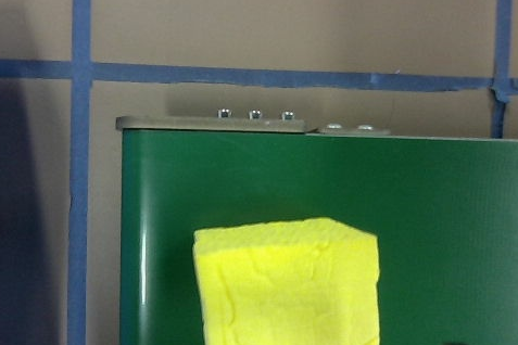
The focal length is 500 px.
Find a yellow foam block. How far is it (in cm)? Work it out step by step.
Pixel: (290, 302)
Opposite edges: (206, 336), (377, 320)
Span in pixels = sqrt((377 - 206)^2 + (336 - 320)^2) = 172 px
True span ≈ 5.7 cm
Depth = focal length * true span / span in pixels = 500 * 5.7 / 172 = 16.6 cm
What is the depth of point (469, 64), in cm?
29.2
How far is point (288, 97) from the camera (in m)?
0.284
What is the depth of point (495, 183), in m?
0.227
